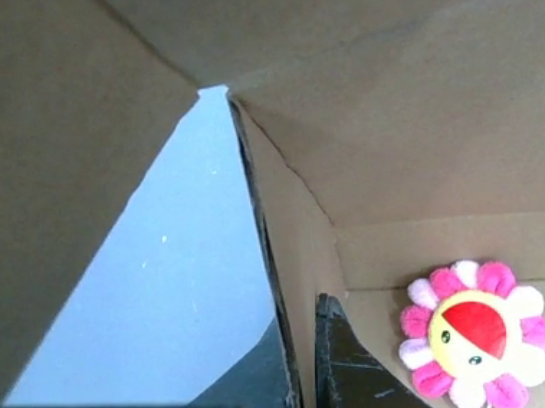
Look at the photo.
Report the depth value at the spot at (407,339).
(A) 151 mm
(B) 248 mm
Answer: B
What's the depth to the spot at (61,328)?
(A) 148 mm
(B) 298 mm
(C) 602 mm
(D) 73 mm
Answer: B
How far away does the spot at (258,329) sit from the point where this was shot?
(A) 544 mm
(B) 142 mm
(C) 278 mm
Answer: C
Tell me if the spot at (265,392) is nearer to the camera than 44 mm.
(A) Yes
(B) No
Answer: B
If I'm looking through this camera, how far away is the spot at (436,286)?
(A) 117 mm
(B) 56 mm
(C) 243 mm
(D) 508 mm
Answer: C
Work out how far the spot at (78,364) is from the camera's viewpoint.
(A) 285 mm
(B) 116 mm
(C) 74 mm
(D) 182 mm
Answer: A
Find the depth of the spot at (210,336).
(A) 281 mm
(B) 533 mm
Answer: A
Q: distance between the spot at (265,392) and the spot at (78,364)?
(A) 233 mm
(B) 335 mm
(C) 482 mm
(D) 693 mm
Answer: A
